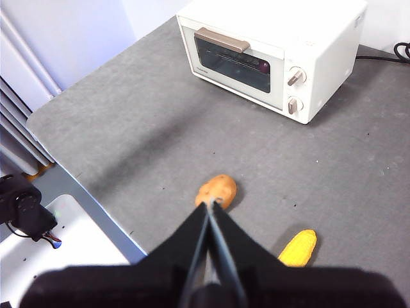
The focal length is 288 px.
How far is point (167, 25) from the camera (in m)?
1.04
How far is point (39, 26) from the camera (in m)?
1.33
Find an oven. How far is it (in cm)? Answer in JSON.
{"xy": [319, 39], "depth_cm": 52.6}
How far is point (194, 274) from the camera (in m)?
0.09
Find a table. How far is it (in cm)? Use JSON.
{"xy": [161, 127], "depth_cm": 74.2}
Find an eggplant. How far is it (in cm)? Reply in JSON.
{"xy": [263, 66], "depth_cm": 60.2}
